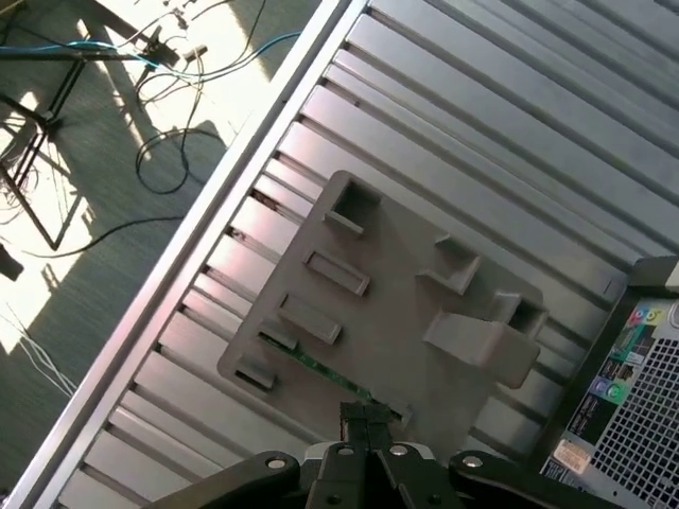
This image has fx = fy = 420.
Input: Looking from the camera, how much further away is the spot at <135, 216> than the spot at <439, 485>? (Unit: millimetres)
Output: About 1098 millimeters further away.
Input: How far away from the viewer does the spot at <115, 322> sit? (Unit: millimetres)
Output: 1181 millimeters.
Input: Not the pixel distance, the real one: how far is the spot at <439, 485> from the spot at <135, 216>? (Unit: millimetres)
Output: About 1265 millimeters.
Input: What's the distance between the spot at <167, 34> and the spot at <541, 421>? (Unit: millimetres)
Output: ~1343 millimeters
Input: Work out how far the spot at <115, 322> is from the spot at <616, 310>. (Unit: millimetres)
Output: Estimated: 1204 millimeters.
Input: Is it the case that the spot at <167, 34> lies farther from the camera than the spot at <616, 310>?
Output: Yes
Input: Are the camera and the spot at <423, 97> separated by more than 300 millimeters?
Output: Yes
